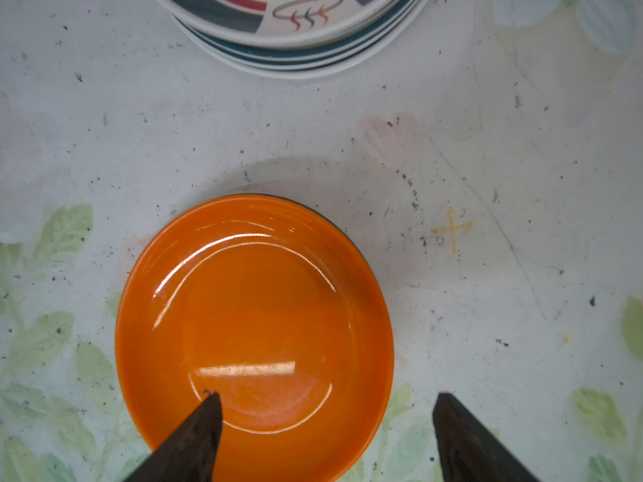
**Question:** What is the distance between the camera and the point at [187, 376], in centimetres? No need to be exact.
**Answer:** That's 17 centimetres.

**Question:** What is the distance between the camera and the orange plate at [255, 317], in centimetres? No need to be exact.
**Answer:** That's 17 centimetres.

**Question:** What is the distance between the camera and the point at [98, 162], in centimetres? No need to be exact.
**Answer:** That's 19 centimetres.

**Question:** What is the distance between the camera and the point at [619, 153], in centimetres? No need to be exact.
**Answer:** That's 16 centimetres.

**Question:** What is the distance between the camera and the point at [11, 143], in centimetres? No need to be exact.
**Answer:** That's 19 centimetres.

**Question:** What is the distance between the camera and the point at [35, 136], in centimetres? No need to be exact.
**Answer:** That's 19 centimetres.

